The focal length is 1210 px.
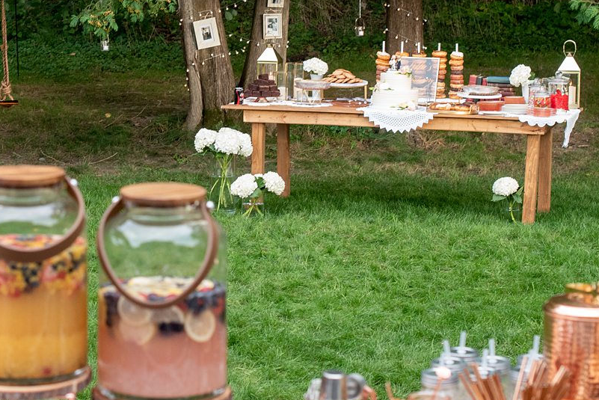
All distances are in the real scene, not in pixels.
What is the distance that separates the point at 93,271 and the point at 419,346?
2.13 m

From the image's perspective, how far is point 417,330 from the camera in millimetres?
5820

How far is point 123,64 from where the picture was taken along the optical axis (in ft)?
51.5

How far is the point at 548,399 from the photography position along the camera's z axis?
2.34 metres

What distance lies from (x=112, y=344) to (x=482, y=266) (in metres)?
4.97

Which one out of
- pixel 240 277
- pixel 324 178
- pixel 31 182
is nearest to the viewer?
pixel 31 182

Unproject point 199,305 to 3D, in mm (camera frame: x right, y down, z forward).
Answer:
(-184, 193, 2226)

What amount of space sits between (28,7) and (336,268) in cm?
1134

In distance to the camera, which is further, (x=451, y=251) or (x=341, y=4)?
(x=341, y=4)

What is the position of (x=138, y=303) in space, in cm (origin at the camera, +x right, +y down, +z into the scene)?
(-29, 19, 217)

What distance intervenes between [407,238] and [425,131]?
438cm

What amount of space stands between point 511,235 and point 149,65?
28.8 feet

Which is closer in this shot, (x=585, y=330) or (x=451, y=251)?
(x=585, y=330)

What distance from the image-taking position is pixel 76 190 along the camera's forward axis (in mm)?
2313

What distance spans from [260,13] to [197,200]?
9.12 m

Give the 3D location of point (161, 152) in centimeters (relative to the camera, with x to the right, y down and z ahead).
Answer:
(-128, -44, 1122)

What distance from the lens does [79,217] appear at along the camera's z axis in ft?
7.41

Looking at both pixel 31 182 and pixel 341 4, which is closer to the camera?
pixel 31 182

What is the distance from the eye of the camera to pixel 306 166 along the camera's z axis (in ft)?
35.1

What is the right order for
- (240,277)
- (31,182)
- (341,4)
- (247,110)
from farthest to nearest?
1. (341,4)
2. (247,110)
3. (240,277)
4. (31,182)

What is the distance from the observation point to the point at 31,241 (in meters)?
2.24

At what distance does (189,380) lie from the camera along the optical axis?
2.24 meters

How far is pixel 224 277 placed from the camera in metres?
2.34
